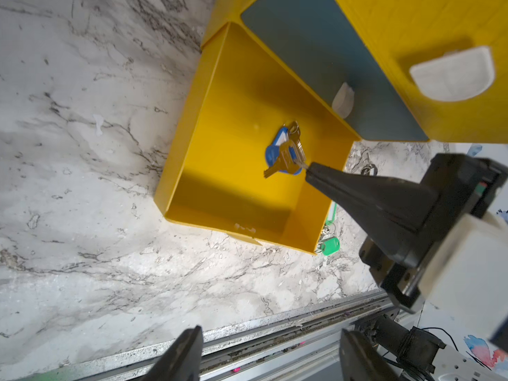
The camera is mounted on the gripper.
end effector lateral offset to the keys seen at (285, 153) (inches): right by 0.5
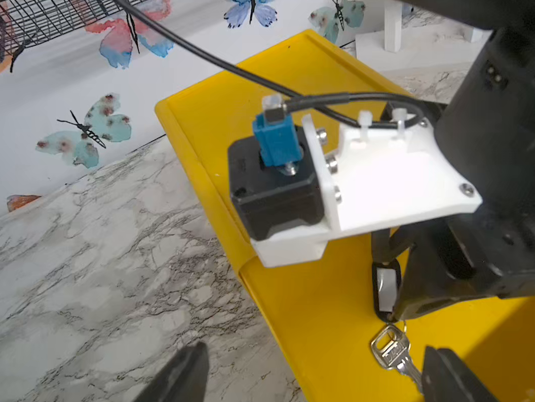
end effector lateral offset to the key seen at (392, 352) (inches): right by 2.2
